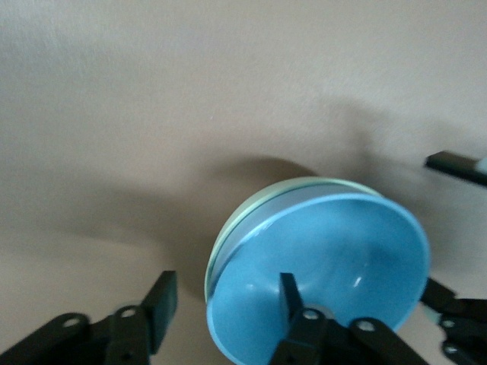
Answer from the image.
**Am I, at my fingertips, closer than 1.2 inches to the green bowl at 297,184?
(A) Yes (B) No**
B

